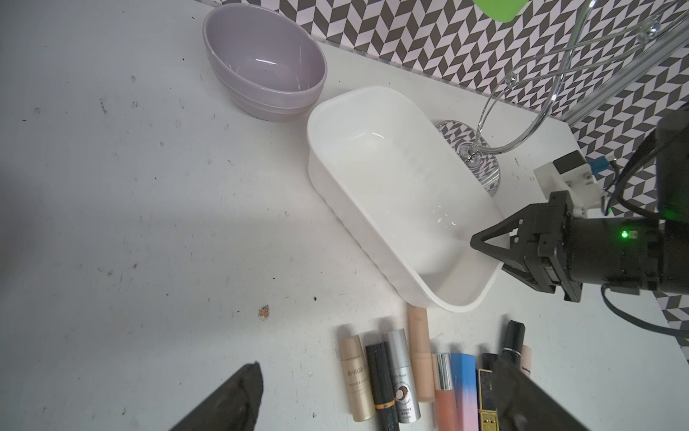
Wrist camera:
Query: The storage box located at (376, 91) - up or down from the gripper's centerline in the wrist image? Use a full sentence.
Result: It has to go up to point at the storage box located at (376, 91).
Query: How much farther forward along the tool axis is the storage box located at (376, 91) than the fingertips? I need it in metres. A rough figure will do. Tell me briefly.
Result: I'd say 0.28 m.
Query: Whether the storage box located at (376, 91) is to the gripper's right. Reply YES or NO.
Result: YES
